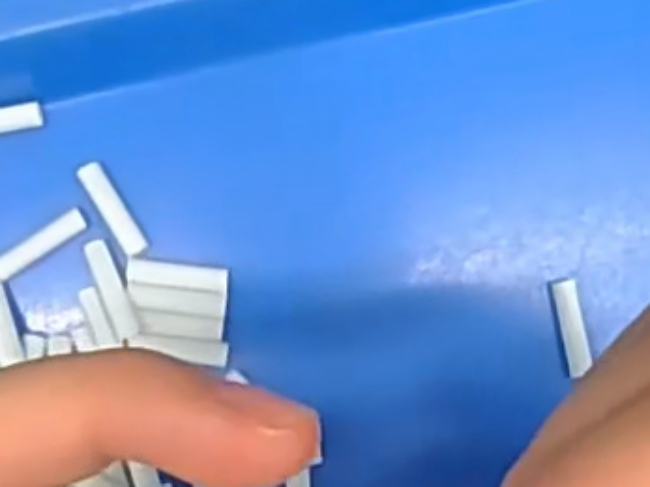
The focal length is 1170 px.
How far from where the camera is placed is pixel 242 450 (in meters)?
0.12

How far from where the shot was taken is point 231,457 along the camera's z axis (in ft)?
0.41

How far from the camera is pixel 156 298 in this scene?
0.849 feet

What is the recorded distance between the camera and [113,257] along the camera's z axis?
0.26 m

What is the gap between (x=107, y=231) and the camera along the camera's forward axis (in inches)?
10.24

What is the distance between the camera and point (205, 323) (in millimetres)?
260
